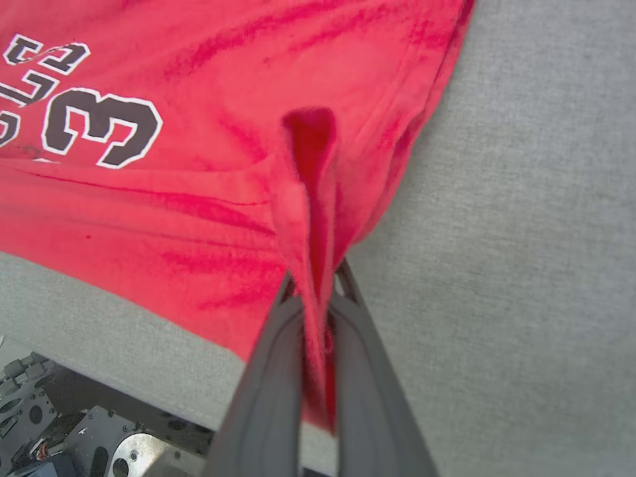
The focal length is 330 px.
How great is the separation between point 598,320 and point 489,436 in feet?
0.24

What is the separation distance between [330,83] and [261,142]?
0.151 feet

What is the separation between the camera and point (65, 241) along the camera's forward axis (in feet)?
0.63

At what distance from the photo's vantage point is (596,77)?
0.496 ft

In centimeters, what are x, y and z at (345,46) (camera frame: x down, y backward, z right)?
(-10.1, -16.8, 1.4)

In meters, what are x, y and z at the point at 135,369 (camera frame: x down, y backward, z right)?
(0.079, -0.193, -0.110)

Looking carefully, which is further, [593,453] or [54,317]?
[54,317]

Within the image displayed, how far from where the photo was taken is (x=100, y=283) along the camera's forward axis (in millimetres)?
195

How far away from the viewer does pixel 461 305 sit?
0.15 meters

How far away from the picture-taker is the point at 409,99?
0.514 feet

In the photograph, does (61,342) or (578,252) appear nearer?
(578,252)

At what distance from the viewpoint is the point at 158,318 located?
0.19 metres

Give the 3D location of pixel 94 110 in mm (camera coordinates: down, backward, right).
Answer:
(-77, -191, -135)

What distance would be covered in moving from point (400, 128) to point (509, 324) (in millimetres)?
105

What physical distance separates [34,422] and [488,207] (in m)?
0.63

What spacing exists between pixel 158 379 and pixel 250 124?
0.16 m

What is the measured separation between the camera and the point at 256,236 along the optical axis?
0.16 m

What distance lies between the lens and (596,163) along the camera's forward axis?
0.15 m

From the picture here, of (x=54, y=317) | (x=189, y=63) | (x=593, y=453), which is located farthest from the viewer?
(x=54, y=317)

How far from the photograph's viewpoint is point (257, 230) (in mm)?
160

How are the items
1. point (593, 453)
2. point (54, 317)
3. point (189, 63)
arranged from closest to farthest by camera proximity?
point (593, 453) → point (189, 63) → point (54, 317)

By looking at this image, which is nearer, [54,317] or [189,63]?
[189,63]

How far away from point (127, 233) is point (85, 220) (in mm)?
27
